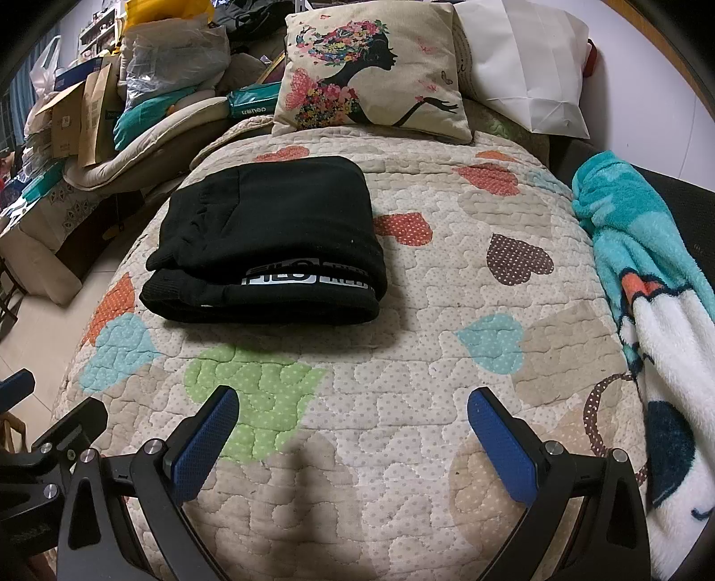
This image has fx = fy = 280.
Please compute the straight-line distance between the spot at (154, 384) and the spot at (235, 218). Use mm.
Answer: around 132 mm
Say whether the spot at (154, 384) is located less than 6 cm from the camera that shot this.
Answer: no
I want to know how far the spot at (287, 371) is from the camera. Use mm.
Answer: around 164 mm
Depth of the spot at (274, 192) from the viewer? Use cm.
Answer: around 19.3 cm
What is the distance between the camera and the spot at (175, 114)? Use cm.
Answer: around 40.8 cm
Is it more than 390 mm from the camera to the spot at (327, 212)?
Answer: no
